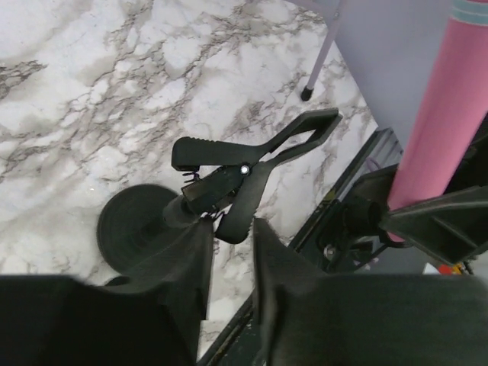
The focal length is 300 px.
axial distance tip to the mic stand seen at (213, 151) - 4.2 centimeters.
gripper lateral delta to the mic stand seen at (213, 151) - 1.2 centimeters left.
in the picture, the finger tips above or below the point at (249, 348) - Above.
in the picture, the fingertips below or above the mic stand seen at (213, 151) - Below.
